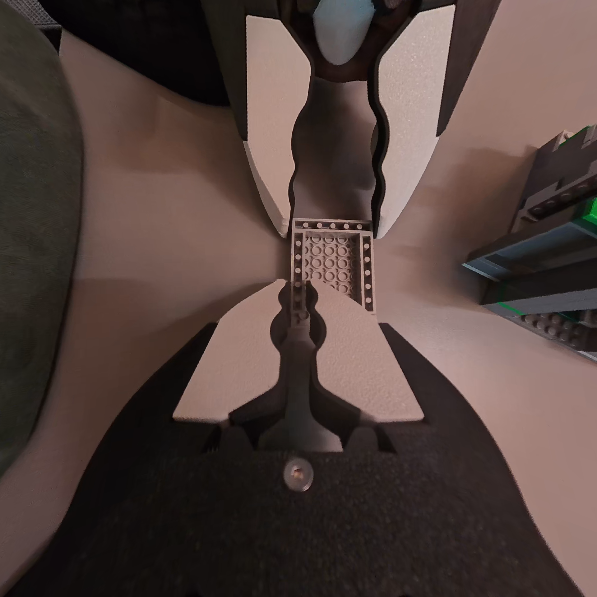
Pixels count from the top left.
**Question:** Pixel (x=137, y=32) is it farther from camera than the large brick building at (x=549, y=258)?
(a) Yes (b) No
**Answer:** a

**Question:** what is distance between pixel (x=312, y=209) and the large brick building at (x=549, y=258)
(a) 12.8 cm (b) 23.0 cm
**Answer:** a

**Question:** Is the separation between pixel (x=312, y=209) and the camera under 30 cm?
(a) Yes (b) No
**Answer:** a

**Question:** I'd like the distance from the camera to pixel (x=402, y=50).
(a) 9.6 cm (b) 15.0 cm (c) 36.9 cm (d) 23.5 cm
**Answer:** a

